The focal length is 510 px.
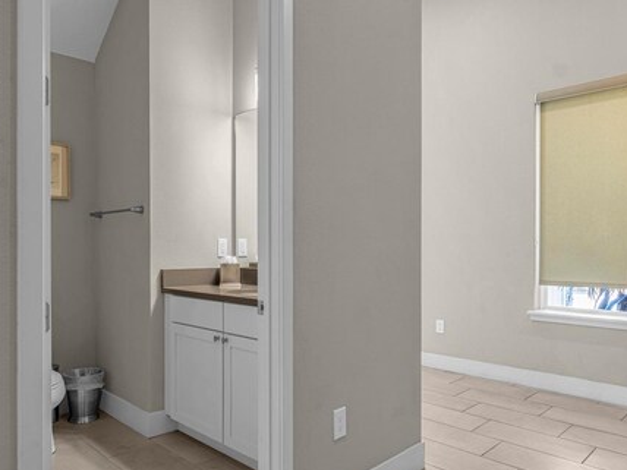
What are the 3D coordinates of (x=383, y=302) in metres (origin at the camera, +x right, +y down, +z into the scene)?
(0.29, 0.28, 2.14)

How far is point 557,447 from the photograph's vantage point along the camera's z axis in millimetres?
2605

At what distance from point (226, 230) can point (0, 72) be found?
2121 mm

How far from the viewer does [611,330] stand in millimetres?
3387

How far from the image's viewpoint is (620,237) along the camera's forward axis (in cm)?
339

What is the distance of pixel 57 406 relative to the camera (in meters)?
2.84

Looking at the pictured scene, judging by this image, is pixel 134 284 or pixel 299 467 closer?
pixel 299 467

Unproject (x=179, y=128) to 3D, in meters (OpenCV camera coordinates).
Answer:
(-0.78, -0.61, 2.96)

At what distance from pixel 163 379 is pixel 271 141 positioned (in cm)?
170

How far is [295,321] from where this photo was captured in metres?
1.74

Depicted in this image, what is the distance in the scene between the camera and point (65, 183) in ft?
10.6

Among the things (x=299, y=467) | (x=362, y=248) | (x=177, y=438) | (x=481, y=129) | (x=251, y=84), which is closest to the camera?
(x=299, y=467)

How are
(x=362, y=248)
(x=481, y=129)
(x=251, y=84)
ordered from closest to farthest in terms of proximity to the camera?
(x=362, y=248) < (x=251, y=84) < (x=481, y=129)

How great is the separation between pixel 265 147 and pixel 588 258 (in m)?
2.71

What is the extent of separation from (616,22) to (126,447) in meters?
3.85

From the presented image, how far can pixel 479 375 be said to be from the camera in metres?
4.00

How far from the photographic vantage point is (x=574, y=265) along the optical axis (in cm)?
358

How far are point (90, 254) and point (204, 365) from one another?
1359mm

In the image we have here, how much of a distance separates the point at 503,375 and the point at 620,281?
1042 mm

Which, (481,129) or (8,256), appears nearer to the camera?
(8,256)

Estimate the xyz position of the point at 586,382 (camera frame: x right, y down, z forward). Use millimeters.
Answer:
(1804, 986, 3467)

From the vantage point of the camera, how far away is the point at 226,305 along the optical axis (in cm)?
239

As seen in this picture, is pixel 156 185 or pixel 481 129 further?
pixel 481 129
